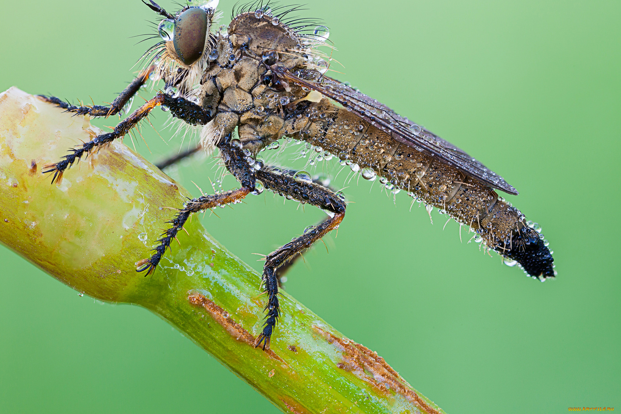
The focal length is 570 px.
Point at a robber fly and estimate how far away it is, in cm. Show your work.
Position in the image: (310, 108)
Edges: (43, 97), (552, 256)
Span in the image = sqrt((552 - 43)**2 + (256 - 97)**2) = 533 px
Physical span ~ 1.8 cm
Depth = focal length * physical span / span in the image = 570 * 1.8 / 533 = 1.9 cm
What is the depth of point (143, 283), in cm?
1.3
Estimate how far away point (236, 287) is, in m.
0.013
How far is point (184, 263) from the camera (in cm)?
1.3
